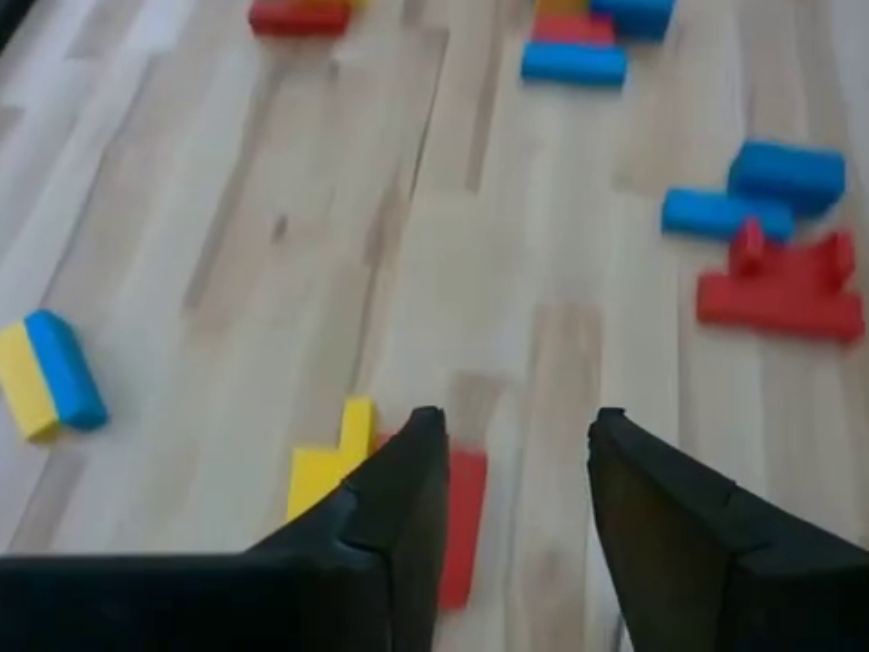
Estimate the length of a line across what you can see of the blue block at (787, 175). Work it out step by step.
Actual size: about 3.6 cm
Edge pixels: (784, 201), (792, 146)
Size in pixels = sqrt((792 - 784)^2 + (201 - 146)^2) = 56 px
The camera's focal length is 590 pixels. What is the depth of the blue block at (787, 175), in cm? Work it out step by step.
Depth = focal length * actual size / size in pixels = 590 * 3.6 / 56 = 37.9 cm
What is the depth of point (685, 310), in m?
0.355
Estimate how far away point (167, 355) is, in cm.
35.6
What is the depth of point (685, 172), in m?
0.397
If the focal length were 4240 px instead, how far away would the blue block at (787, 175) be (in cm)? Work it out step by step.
Depth = focal length * actual size / size in pixels = 4240 * 3.6 / 56 = 272.6 cm
